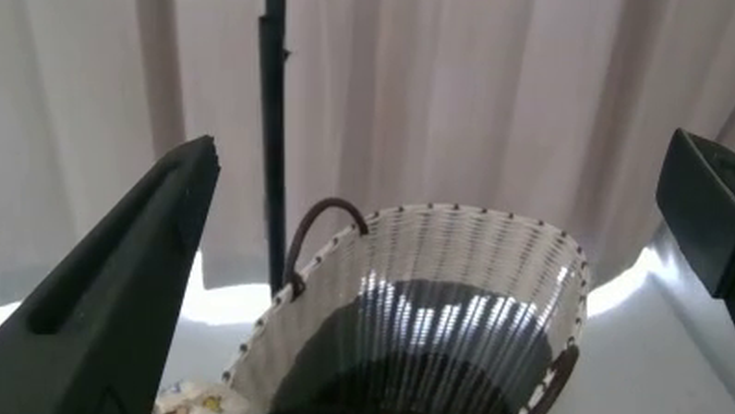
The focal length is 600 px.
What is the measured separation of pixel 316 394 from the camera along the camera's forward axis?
0.897 m

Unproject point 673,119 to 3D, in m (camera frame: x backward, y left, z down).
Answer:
(-1.118, -0.589, -0.169)

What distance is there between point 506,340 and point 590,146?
1.372 feet

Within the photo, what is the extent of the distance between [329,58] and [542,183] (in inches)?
19.03

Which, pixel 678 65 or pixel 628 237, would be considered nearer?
pixel 678 65

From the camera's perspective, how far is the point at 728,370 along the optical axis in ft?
4.012

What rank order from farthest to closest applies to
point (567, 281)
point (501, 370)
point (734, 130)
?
point (734, 130) > point (501, 370) > point (567, 281)

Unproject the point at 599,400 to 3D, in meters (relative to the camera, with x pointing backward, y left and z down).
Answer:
(-1.159, -0.446, 0.371)

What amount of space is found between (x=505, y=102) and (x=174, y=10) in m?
0.572

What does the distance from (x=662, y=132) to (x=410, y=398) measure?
68.8cm

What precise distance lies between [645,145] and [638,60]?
17.9cm

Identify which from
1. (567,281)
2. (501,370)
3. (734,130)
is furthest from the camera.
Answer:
(734,130)

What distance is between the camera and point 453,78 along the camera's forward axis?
3.301 ft

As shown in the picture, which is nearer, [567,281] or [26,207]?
[567,281]

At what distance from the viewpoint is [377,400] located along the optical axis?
3.297ft

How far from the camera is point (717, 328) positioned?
4.153ft

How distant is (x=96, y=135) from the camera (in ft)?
3.451

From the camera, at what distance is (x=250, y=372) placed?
0.655 meters

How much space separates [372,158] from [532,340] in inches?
16.57

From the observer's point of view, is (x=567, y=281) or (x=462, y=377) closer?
(x=567, y=281)

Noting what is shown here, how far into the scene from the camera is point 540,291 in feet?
2.896

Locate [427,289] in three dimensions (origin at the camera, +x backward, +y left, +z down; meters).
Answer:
(-0.930, -0.092, 0.125)

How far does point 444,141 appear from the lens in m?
1.070
